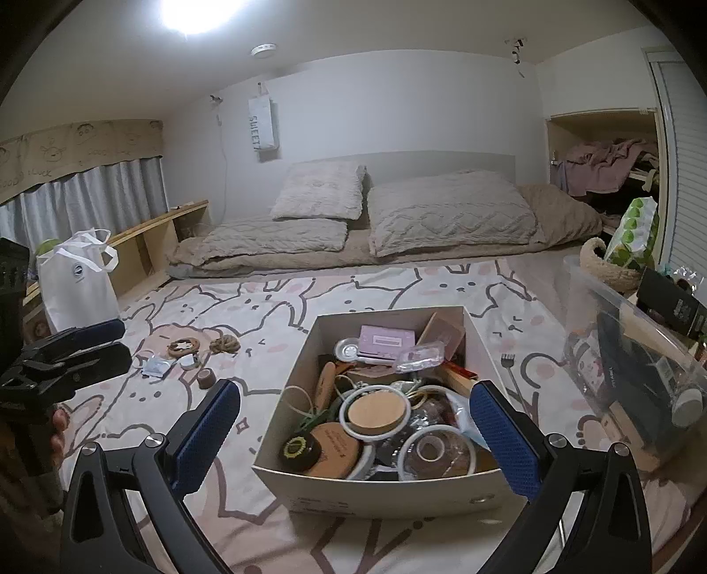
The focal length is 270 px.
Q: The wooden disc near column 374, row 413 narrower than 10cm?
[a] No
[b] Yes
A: b
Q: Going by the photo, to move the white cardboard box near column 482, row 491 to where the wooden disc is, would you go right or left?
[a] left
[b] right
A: a
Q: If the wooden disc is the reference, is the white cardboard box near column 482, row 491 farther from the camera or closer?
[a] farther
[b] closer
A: b
